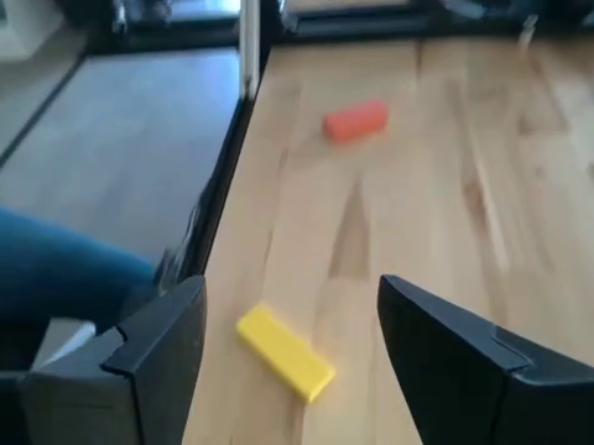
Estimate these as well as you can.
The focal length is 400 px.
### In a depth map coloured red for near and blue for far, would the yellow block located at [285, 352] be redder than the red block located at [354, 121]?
yes

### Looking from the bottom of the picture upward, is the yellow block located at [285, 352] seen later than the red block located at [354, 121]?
no

